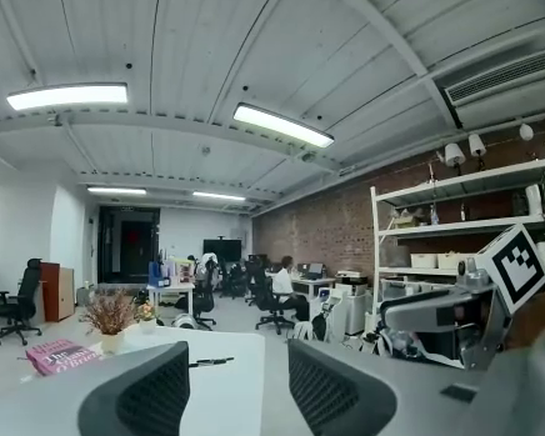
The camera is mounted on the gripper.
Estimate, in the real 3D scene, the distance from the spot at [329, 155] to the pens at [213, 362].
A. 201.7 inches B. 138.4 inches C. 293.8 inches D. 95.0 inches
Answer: B. 138.4 inches
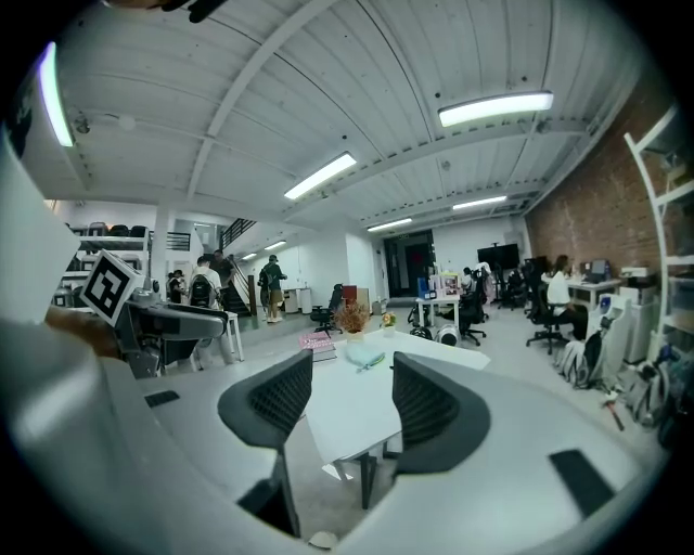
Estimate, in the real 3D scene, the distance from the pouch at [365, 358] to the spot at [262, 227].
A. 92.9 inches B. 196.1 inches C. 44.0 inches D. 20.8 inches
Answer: B. 196.1 inches
